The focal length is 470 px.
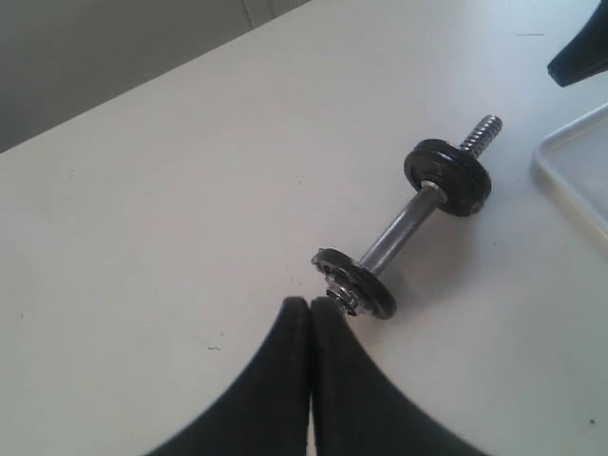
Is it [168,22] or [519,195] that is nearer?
[519,195]

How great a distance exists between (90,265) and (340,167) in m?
0.336

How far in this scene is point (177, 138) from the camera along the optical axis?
0.674m

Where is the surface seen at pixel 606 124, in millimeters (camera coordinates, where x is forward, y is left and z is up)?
(556, -358, 97)

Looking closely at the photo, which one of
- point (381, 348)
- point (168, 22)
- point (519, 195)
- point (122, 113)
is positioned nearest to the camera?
point (381, 348)

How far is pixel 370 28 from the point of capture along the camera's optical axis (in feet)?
2.373

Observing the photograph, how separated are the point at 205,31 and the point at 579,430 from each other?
99.8cm

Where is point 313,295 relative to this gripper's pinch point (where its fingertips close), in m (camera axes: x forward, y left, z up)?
(0.392, -0.010, -0.066)

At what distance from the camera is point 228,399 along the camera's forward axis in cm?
7.4

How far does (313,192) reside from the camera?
582 mm

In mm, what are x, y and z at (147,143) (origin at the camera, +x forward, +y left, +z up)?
(679, 224, 91)

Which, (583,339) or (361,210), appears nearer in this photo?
(583,339)

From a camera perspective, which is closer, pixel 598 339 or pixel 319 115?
pixel 598 339

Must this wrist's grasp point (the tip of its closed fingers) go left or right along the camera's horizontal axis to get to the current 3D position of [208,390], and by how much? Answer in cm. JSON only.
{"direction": "left", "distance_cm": 9.7}

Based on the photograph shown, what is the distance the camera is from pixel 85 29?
0.982 m

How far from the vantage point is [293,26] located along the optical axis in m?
0.760

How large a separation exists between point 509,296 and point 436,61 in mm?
352

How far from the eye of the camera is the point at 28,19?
930mm

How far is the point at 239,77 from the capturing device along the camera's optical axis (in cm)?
71.8

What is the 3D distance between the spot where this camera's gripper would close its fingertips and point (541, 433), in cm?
38.7

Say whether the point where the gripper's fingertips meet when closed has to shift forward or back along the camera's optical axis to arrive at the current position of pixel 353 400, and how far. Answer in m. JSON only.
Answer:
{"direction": "back", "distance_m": 0.047}

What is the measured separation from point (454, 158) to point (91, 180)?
0.488 metres

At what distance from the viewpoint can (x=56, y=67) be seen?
40.21 inches

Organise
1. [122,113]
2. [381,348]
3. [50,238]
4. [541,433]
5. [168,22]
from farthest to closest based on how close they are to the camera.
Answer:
[168,22] → [122,113] → [50,238] → [381,348] → [541,433]

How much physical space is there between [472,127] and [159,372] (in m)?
0.465

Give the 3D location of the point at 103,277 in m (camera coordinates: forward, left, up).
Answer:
(0.574, 0.243, -0.087)
